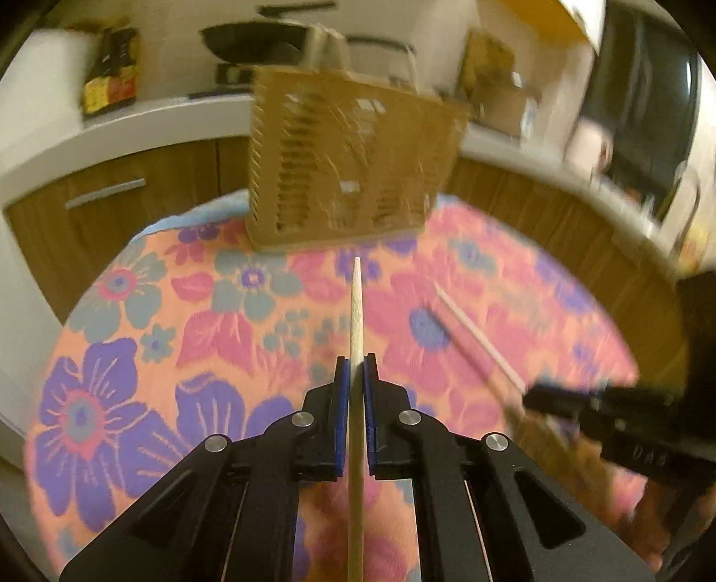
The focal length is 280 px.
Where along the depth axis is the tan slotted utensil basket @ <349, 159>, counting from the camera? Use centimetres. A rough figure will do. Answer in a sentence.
The depth of the tan slotted utensil basket @ <349, 159> is 19 centimeters.
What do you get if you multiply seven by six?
Forty-two
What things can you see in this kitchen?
There's a flowery tablecloth on a table, a tan slotted basket, chopsticks, black grippers, a dark pan, a bottle, and counters with wooden cabinets.
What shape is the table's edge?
Rounded, as it looks here
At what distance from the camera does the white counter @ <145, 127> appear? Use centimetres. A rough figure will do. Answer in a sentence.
The depth of the white counter @ <145, 127> is 22 centimeters.
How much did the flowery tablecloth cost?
Can't tell from the photo
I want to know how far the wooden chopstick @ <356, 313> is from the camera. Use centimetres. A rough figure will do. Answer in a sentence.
The wooden chopstick @ <356, 313> appears at a camera distance of 15 centimeters.
